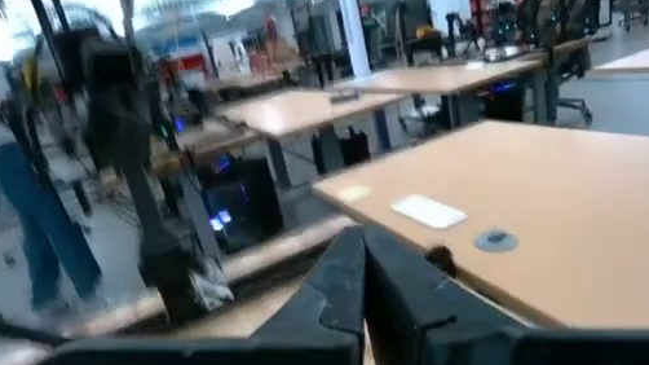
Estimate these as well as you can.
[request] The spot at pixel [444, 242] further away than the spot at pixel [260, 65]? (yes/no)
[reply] No.
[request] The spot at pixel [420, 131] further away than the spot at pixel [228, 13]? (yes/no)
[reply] No.
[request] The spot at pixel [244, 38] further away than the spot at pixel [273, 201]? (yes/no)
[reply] Yes.
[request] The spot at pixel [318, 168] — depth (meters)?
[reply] The distance between the lens and the spot at pixel [318, 168] is 3.78 m.
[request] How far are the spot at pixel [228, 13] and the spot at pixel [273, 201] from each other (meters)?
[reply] Measured in 3D, the distance from the spot at pixel [228, 13] to the spot at pixel [273, 201] is 2.93 m.
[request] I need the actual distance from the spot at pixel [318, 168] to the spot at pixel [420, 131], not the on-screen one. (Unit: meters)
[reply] The 3D distance between the spot at pixel [318, 168] and the spot at pixel [420, 131] comes to 1.13 m.
